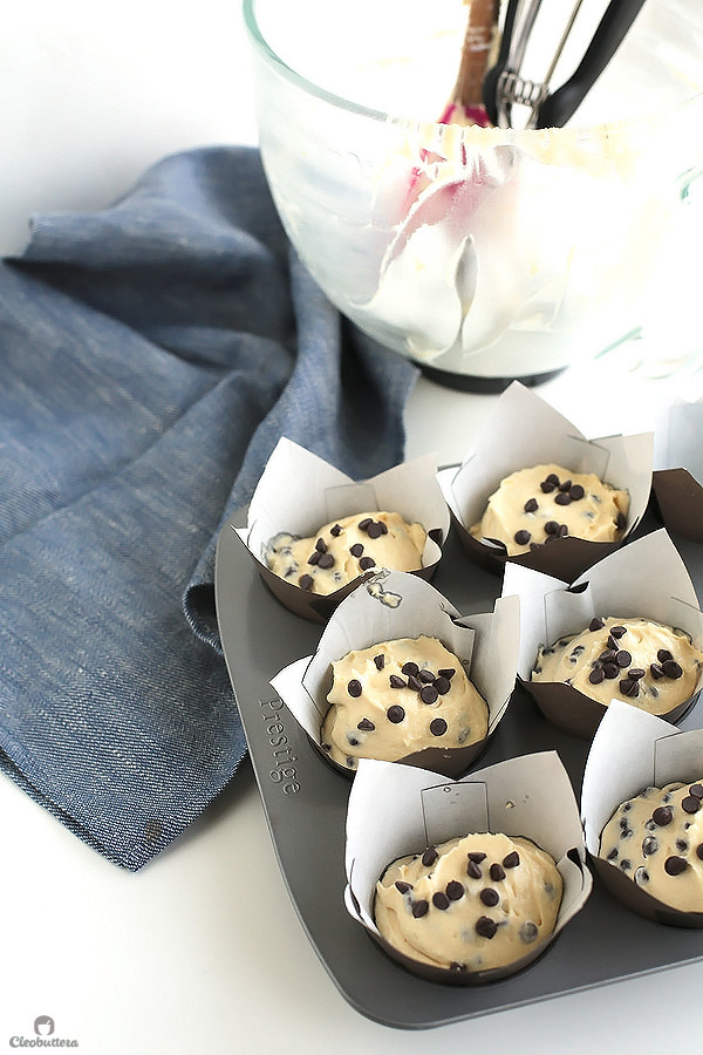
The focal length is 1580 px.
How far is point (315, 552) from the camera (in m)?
0.651
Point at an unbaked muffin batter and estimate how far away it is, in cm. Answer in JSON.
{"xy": [470, 900], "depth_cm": 54.1}
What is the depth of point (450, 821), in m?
0.567
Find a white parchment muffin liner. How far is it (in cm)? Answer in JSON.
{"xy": [409, 620], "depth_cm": 62.2}
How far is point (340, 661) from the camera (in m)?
0.608
